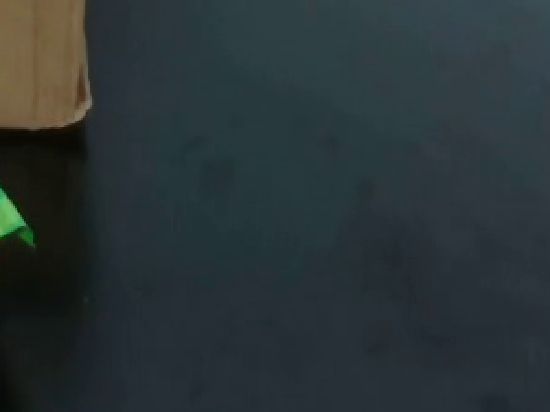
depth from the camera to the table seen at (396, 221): 19.2 inches
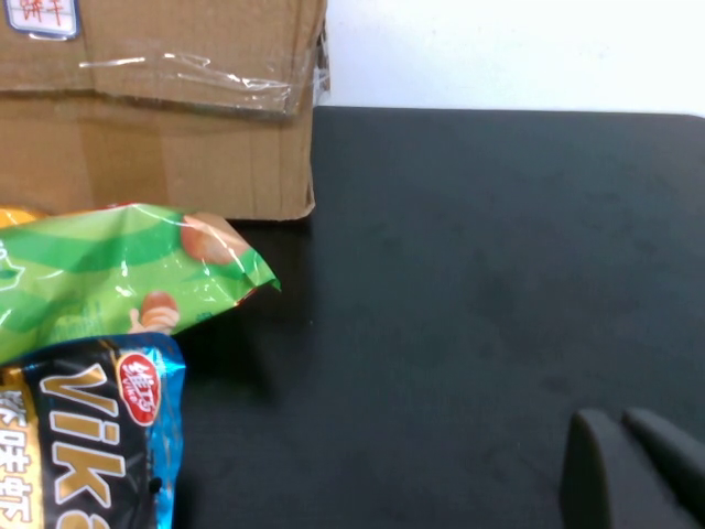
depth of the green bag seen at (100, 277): 14.4 inches
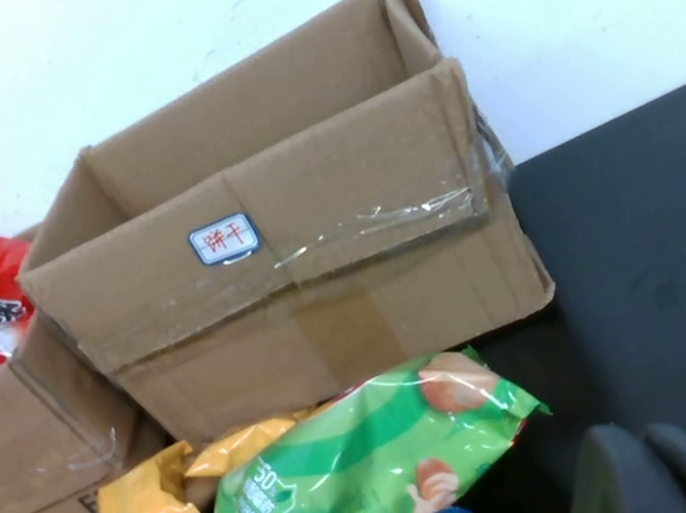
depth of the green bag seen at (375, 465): 16.2 inches
